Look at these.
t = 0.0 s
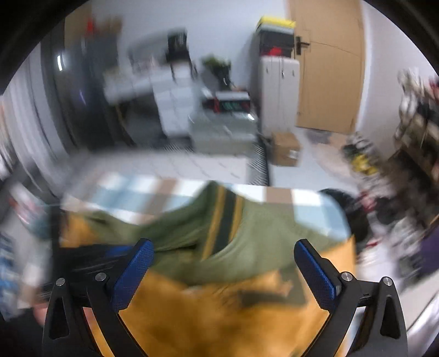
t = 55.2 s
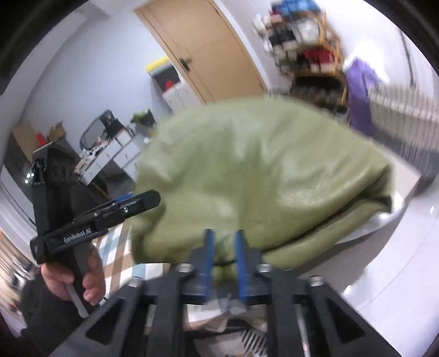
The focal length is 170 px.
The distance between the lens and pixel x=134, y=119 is 159 cm.
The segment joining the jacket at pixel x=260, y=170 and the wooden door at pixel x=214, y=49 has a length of 217 cm.
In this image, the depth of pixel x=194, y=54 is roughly 151 cm.
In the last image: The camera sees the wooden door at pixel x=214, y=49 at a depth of 154 cm.
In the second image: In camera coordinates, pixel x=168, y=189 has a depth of 19 cm.
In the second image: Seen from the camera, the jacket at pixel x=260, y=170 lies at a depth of 15 cm.
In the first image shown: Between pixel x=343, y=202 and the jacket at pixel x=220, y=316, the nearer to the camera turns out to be the jacket at pixel x=220, y=316.
